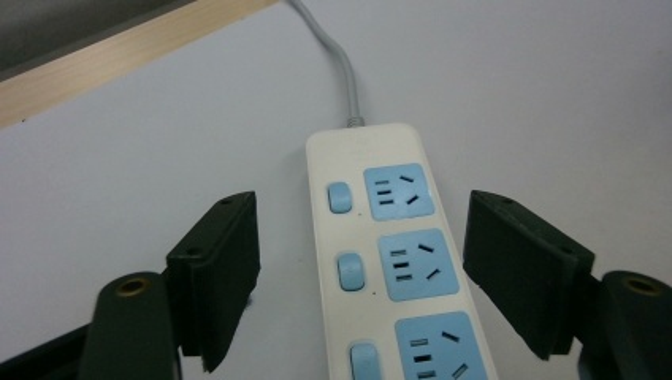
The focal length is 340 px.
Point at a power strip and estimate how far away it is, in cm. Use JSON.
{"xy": [401, 323], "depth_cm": 15.5}
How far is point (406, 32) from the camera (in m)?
0.325
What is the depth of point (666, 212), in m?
0.217
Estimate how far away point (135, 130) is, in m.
0.260
